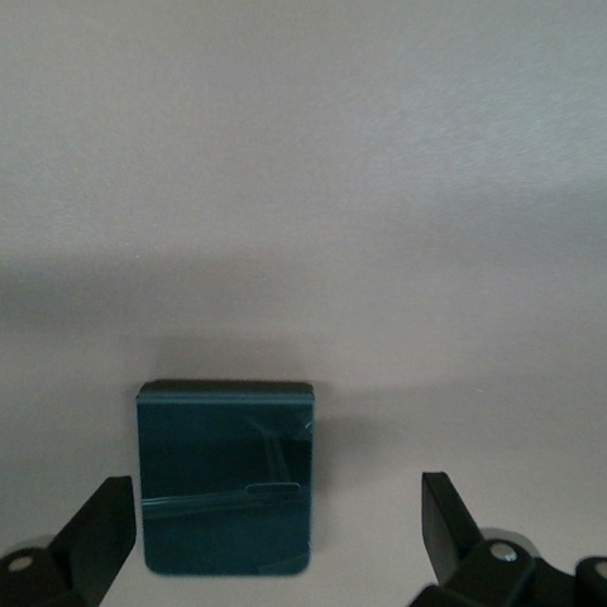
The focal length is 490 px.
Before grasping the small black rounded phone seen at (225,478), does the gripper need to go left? yes
